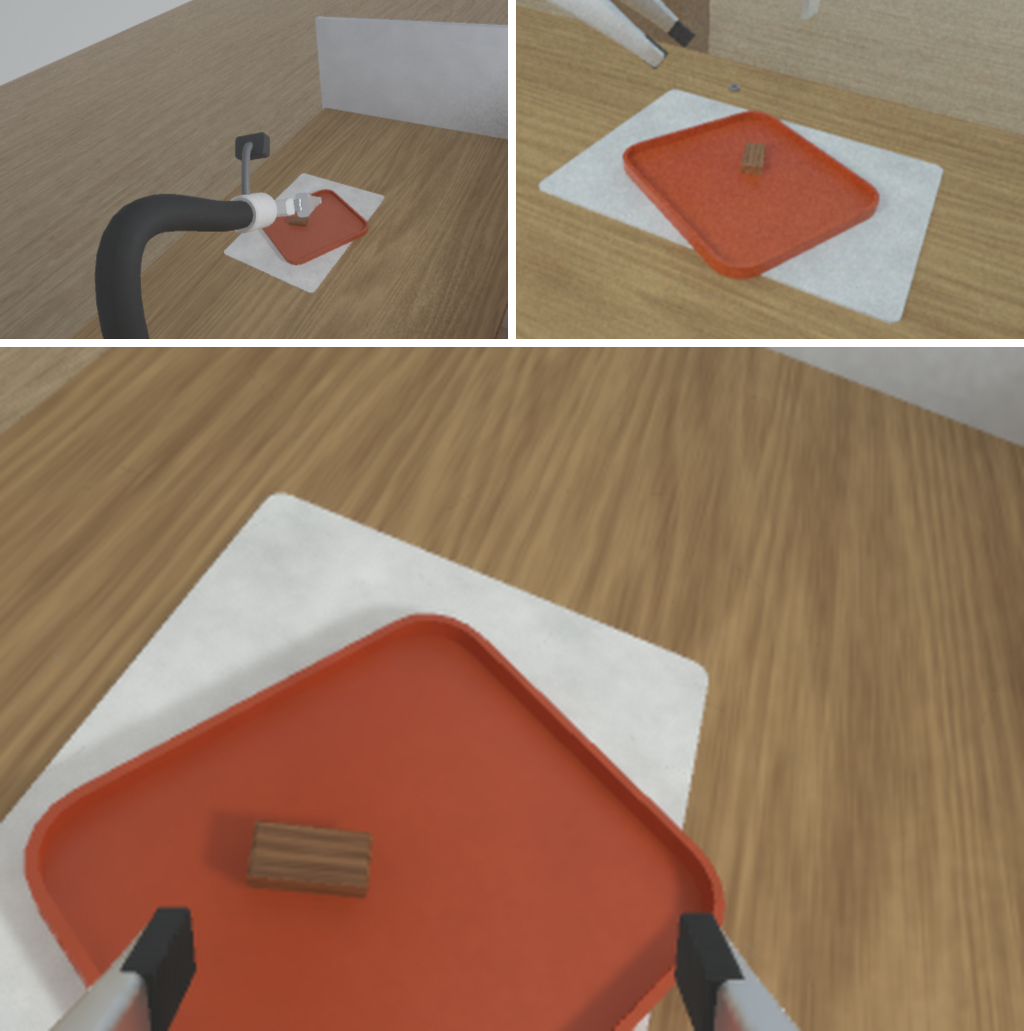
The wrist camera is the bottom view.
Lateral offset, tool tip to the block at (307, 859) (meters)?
0.049 left
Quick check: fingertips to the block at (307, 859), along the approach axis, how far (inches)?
4.6
